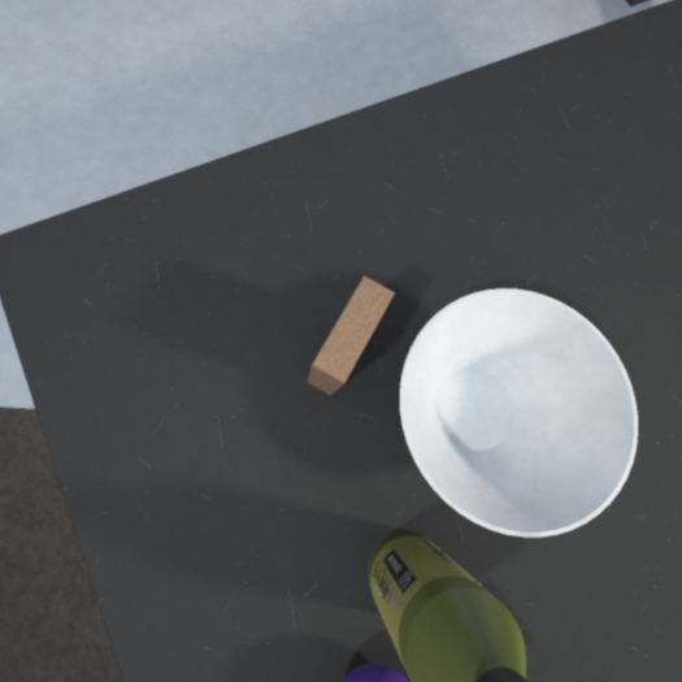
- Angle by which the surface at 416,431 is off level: 56 degrees
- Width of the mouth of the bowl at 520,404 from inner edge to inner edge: 173 mm
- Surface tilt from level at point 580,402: 56 degrees
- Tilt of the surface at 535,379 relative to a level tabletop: 55 degrees
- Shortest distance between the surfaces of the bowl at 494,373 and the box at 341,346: 32 mm
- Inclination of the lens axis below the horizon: 76 degrees
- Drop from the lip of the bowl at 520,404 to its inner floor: 73 mm
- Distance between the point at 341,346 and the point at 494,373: 184 mm
